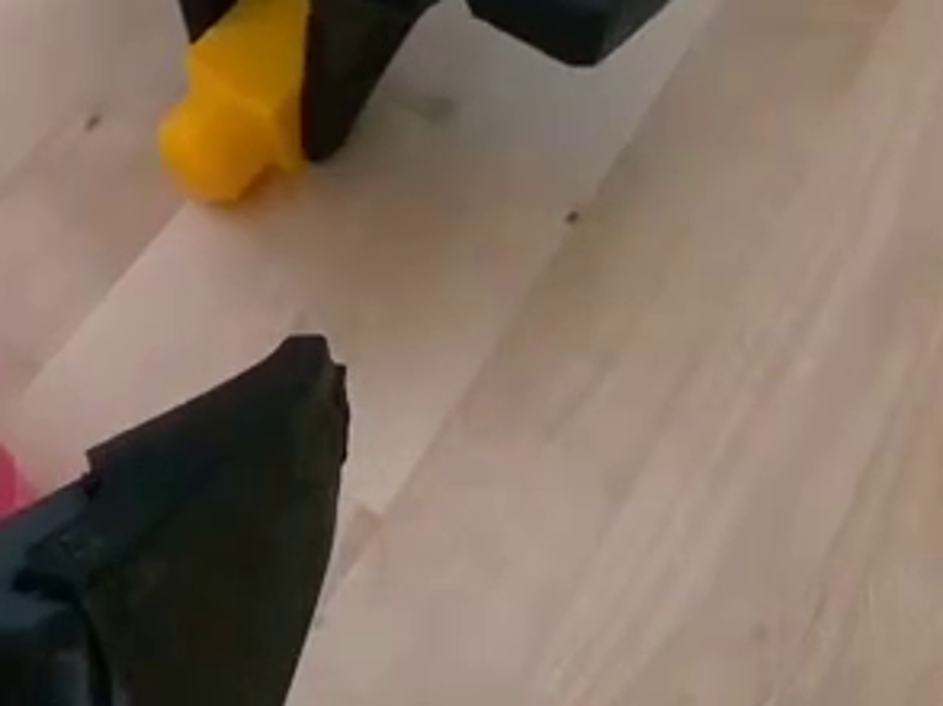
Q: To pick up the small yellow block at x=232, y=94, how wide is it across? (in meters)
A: ~0.030 m
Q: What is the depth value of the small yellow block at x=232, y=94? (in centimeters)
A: ~26.6 cm
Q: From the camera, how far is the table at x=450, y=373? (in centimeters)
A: ~26.5 cm
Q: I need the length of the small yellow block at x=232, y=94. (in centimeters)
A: ~5.3 cm
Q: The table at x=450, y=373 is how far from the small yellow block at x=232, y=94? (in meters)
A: ~0.090 m
